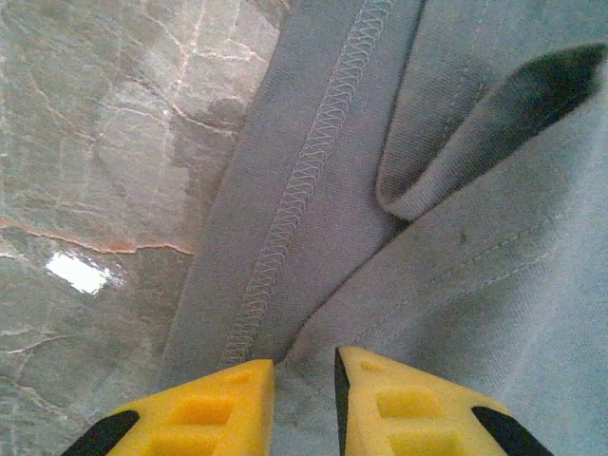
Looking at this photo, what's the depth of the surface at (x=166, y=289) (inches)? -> 3.7 in.
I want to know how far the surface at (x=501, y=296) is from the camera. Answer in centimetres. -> 7.9 cm.
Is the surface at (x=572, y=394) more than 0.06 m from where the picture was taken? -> Yes.
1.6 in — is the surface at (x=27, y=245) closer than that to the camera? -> No.
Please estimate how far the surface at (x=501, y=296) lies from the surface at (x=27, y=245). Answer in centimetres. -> 10.8 cm.
